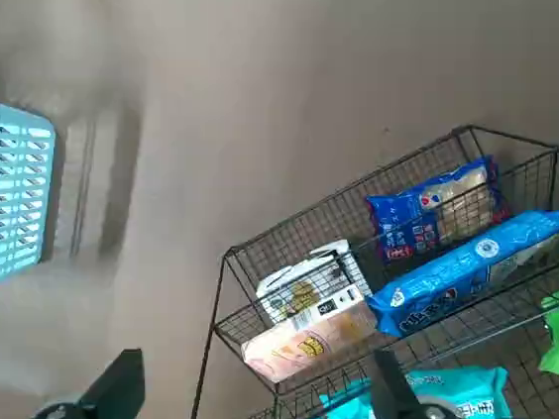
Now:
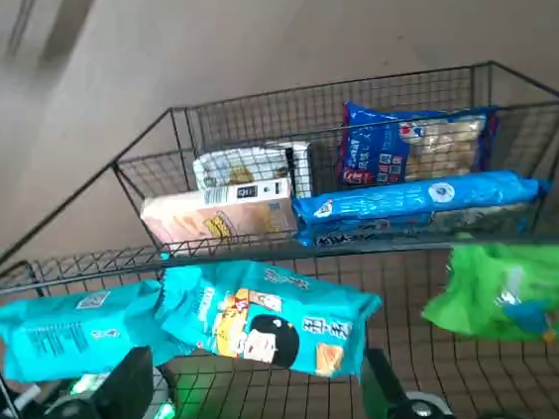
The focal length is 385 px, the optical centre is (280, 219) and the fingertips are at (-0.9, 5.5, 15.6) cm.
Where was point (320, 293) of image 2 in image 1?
[455, 381]
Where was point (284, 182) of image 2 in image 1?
[354, 287]
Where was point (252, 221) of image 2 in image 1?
[338, 329]
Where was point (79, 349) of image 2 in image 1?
out of view
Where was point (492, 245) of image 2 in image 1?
out of view
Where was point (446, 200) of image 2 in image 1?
[494, 253]
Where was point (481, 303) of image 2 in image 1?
out of view
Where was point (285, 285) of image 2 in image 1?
[425, 385]
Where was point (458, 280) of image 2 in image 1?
[558, 333]
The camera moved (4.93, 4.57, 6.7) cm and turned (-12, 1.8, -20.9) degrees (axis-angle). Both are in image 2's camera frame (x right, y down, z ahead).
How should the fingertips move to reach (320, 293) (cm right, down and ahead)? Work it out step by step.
Same point in image 1: (455, 381)
Lens distortion: small
Corrected for the turn = (455, 381) rotated by (12, -1.8, 20.9) degrees = (379, 337)
Disparity in x = 379 − 320 = 59 px
Pixels from centre = 379 − 280 = 99 px
Depth = (focal length × move right − pixels from centre × move ahead) / disparity = (385 × 4.93 − 99 × 6.7) / 59 = (1898.05 − 663.3) / 59 = 1234.75 / 59 = 20.9 cm
Right of the camera = (x − centre x) × depth / focal length = (320 − 280) × 20.9 / 385 = 2.2 cm
Down from the camera = (y − centre y) × depth / focal length = (293 − 219) × 20.9 / 385 = 4.0 cm
Offset = (right, down, depth) − fingertips = (2.2, 4.0, 20.9) − (-0.9, 5.5, 15.6) = (3.1, -1.5, 5.3) cm
Would closing now pinch that exact spot? no
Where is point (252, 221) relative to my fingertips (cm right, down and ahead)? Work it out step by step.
Same point in image 1: (338, 329)
Lens distortion: small
Corrected for the turn = (338, 329) rotated by (12, -1.8, 20.9) degrees = (297, 258)
Disparity in x = 297 − 252 = 45 px
Pixels from centre = 297 − 280 = 17 px
Depth = (focal length × move right − pixels from centre × move ahead) / disparity = (385 × 4.93 − 17 × 6.7) / 45 = (1898.05 − 113.9) / 45 = 1784.15 / 45 = 39.6 cm
Right of the camera = (x − centre x) × depth / focal length = (252 − 280) × 39.6 / 385 = -2.9 cm
Down from the camera = (y − centre y) × depth / focal length = (221 − 219) × 39.6 / 385 = 0.2 cm
Offset = (right, down, depth) − fingertips = (-2.9, 0.2, 39.6) − (-0.9, 5.5, 15.6) = (-2.0, -5.3, 24.0) cm
Would closing now pinch that exact spot? no
